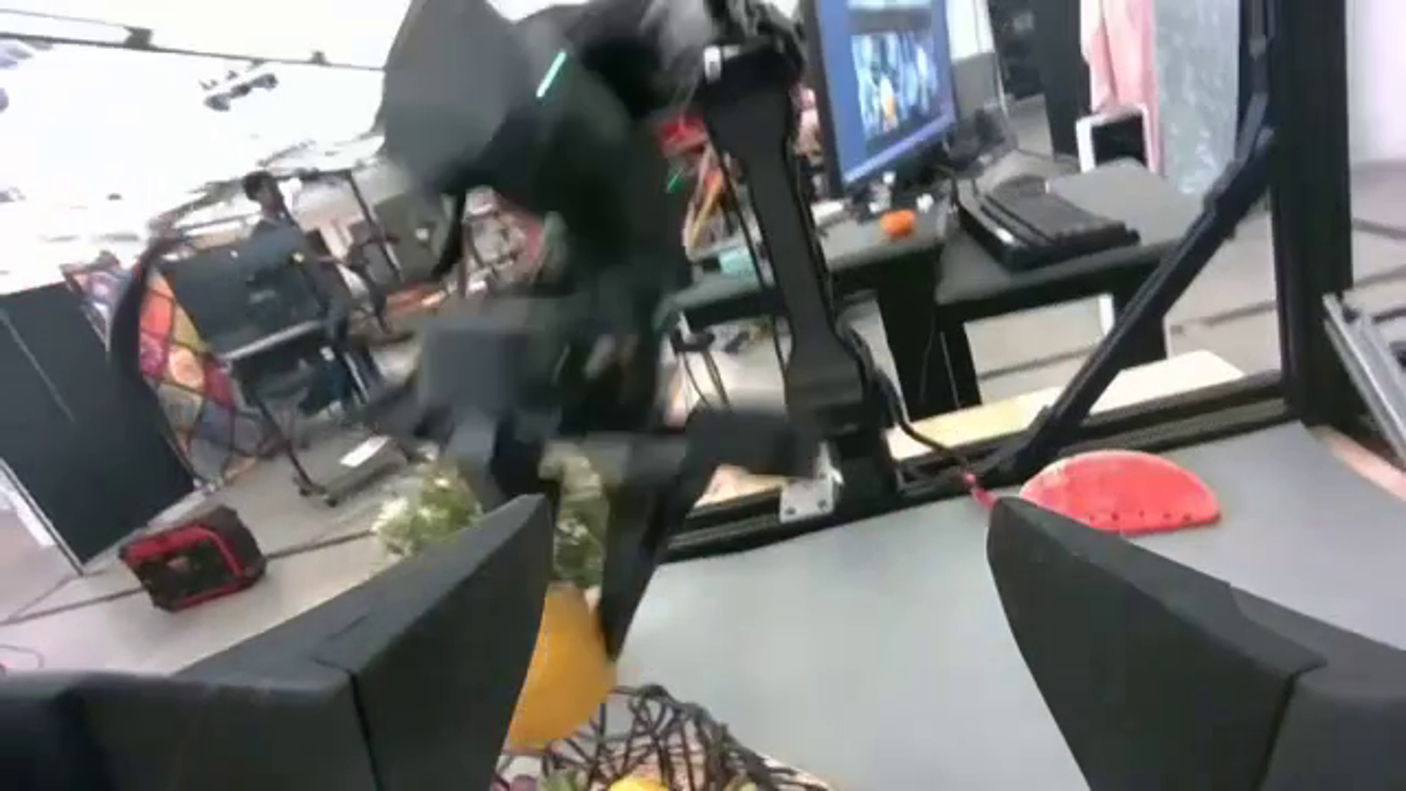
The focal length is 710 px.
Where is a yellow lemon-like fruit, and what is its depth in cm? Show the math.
Pixel: (567, 682)
Edges: (552, 739), (589, 608)
Size in pixels = √((589 − 552)² + (739 − 608)²) = 136 px
Actual size ≈ 4.8 cm
Depth = focal length × actual size ÷ size in pixels = 710 × 4.8 ÷ 136 = 25.1 cm
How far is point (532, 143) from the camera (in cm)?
22.5
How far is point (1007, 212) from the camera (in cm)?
111.3
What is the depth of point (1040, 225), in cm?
99.1
